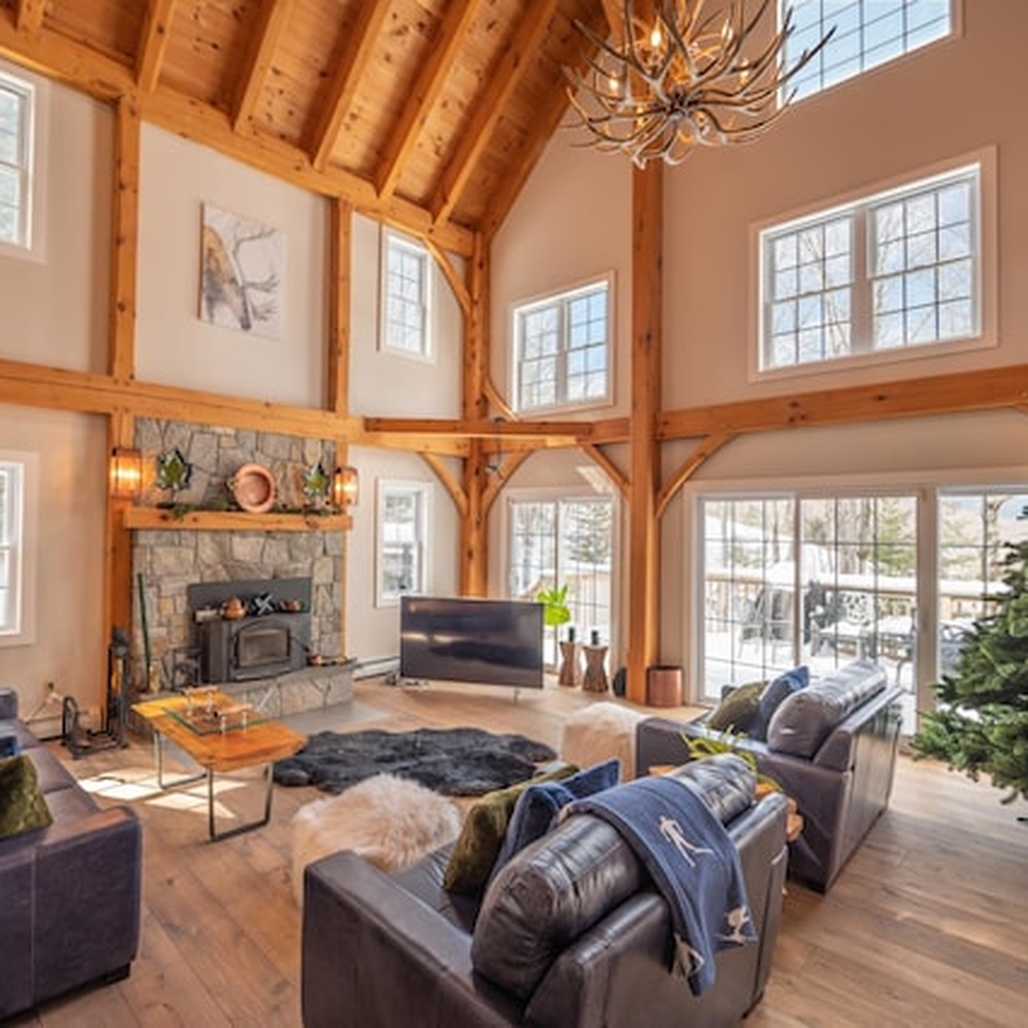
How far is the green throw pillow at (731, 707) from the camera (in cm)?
389.1
